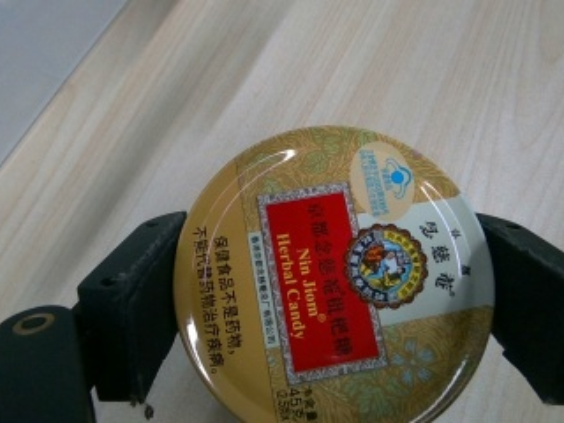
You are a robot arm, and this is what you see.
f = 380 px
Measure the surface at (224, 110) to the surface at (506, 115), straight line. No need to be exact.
111 millimetres

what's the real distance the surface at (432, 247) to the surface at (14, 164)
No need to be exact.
145 millimetres

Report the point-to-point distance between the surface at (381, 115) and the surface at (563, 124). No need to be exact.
73 millimetres

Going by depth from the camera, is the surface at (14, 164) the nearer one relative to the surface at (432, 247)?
no

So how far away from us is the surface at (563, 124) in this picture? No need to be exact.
148 millimetres

